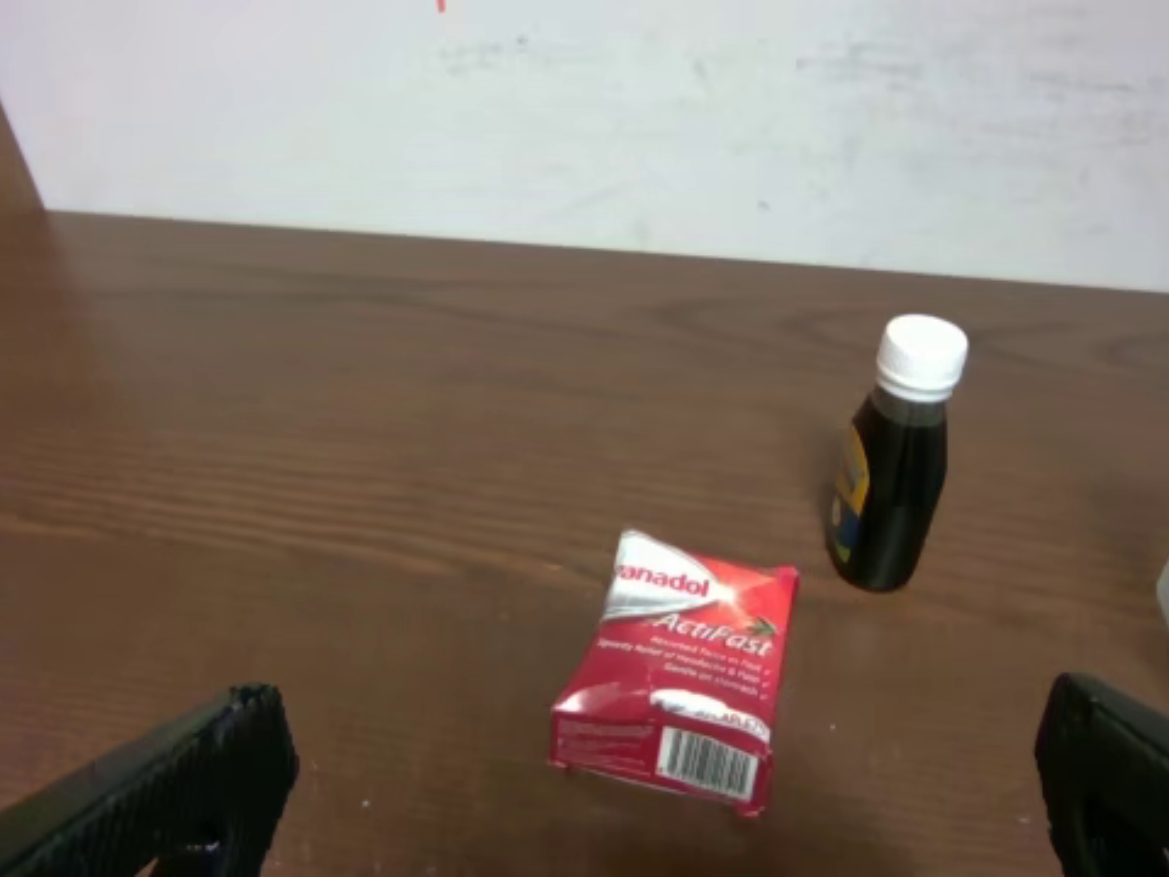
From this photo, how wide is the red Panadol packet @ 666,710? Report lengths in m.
About 0.060 meters.
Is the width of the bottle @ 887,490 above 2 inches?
No.
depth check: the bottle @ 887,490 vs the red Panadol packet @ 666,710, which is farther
The bottle.
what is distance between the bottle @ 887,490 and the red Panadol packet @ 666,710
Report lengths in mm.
About 119 millimeters.
